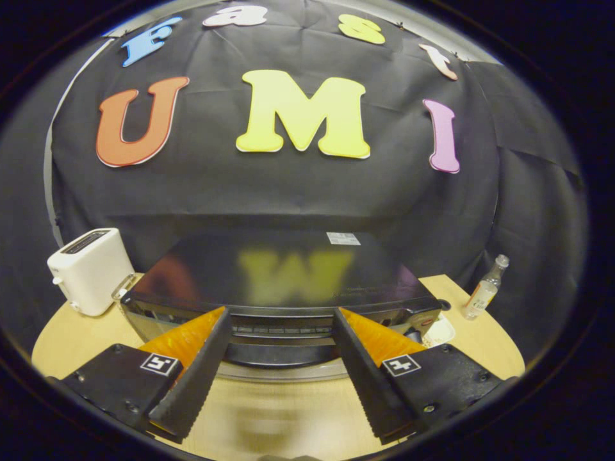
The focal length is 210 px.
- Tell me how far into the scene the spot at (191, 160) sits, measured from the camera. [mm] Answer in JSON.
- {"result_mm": 423}
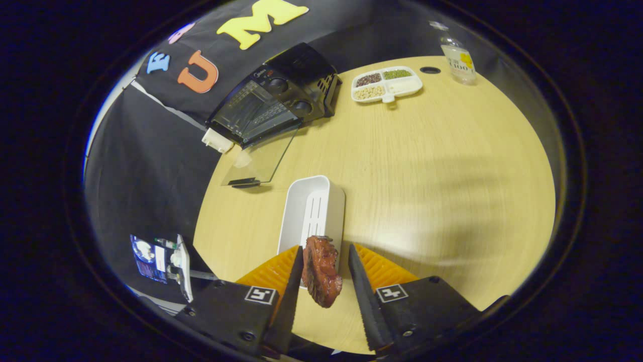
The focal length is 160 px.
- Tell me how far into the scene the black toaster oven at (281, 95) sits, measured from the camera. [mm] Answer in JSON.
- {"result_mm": 249}
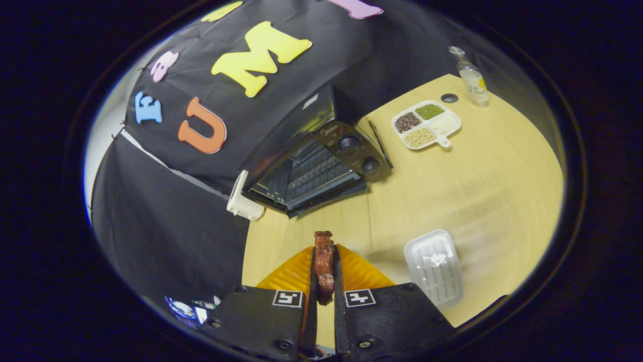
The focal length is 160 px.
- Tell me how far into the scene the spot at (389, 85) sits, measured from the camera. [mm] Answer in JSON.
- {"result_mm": 477}
